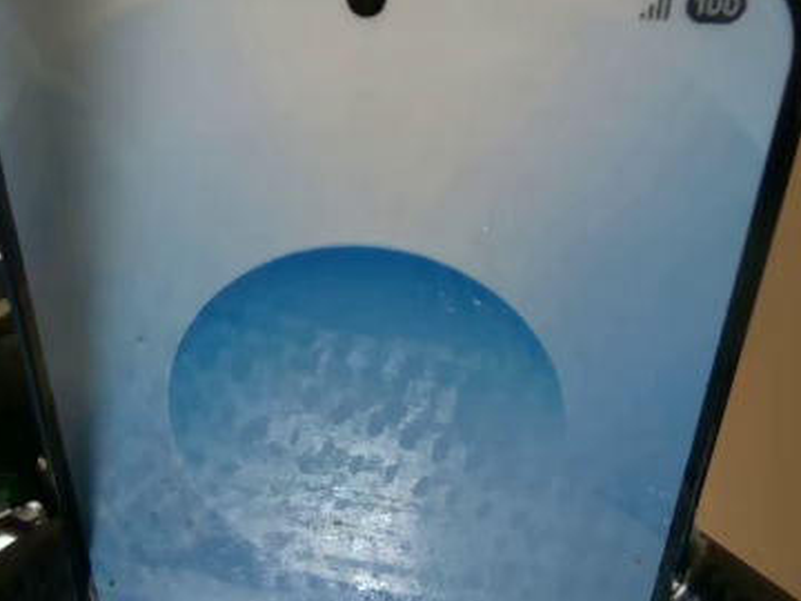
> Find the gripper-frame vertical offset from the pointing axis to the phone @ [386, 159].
5.6 cm up
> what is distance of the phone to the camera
6.5 cm
